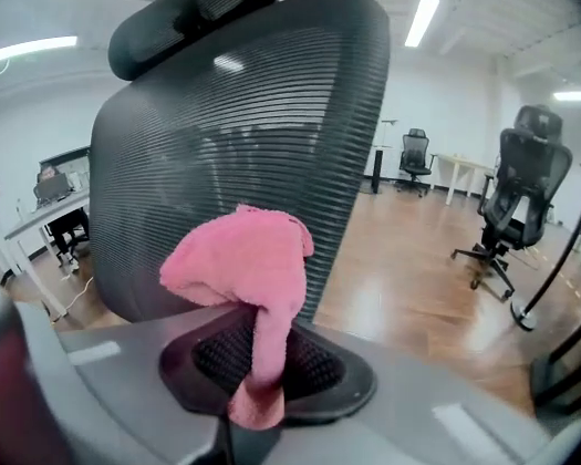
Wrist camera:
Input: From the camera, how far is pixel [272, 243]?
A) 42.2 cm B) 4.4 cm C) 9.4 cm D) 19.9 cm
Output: C) 9.4 cm
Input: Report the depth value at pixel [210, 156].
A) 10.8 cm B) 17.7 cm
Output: A) 10.8 cm
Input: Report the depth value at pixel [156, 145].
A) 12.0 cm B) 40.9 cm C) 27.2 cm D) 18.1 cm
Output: A) 12.0 cm
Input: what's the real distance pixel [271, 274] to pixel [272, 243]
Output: 1.7 cm.
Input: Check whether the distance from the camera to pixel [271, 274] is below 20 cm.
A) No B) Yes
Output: B) Yes
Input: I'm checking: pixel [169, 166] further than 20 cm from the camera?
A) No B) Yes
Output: A) No
